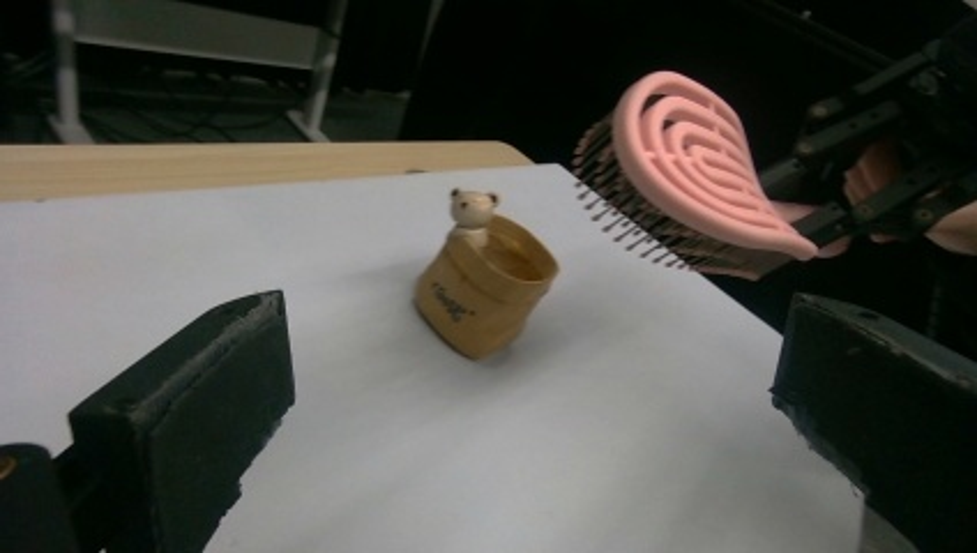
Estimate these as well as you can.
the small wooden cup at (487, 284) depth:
32.0 centimetres
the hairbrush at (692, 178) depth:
17.6 centimetres
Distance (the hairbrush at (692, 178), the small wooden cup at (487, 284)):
16.6 centimetres
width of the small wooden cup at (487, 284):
7.3 centimetres
